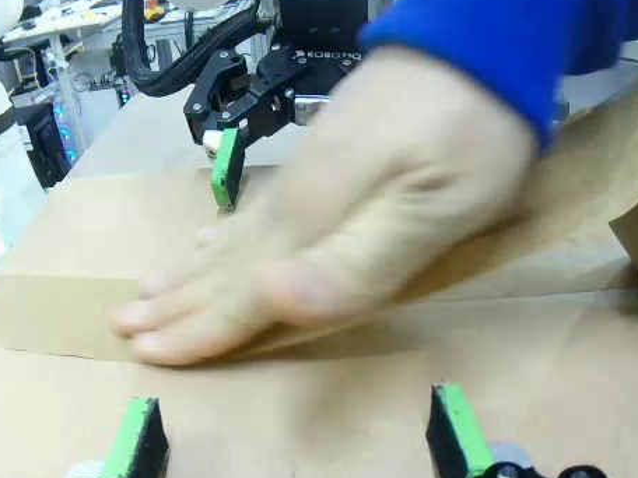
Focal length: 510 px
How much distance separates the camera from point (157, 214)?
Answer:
260 mm.
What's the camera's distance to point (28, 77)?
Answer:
3365 mm.
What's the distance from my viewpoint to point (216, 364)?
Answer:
179 mm.
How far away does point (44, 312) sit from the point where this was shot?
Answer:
199 mm.
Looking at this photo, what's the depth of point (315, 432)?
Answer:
144 mm.
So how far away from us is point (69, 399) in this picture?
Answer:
160 mm.
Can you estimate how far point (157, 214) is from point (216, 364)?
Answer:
111 mm.
